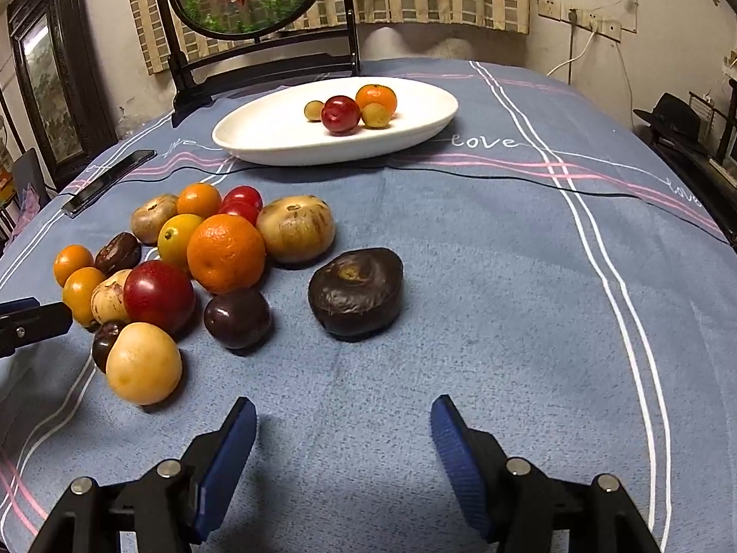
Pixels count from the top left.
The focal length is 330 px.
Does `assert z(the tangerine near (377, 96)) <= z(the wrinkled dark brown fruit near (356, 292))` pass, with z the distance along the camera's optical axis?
no
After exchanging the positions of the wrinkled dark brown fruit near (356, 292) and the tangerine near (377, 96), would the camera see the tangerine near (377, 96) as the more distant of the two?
no
